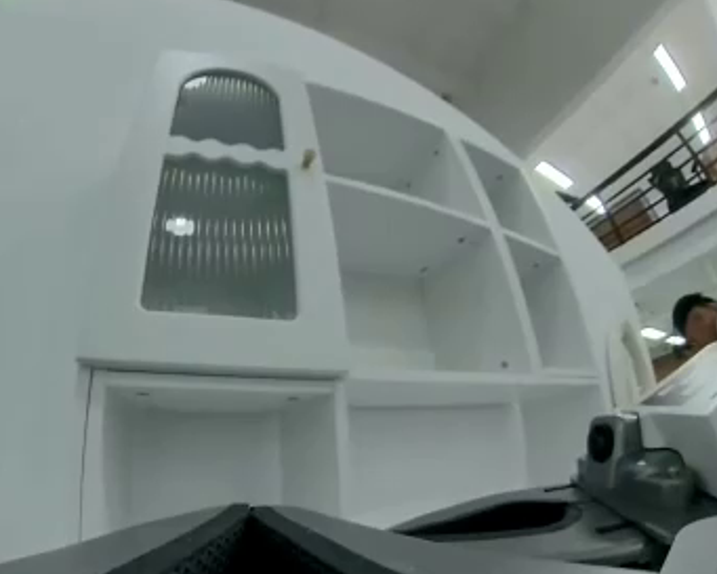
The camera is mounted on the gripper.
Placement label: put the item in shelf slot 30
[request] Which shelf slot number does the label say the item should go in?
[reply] The item should go in shelf slot 30.
[request] please estimate depth for point (278, 421)
[reply] 51.0 cm from the camera.
[request] Depth of the cabinet door at (221, 226) from the viewer?
[reply] Close to 37.4 cm.
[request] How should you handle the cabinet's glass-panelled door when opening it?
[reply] Pull gently on its knob and avoid pressing or knocking the glass.
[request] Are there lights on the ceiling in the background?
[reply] Yes, there are bright lights on the ceiling.
[request] What's the distance from my viewpoint to point (526, 221)?
[reply] Somewhere near 93.3 cm.
[request] How far off is point (228, 66) from the cabinet door at (221, 226)?
[reply] It comes to 41.0 cm.
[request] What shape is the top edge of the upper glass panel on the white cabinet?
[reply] A rounded arch
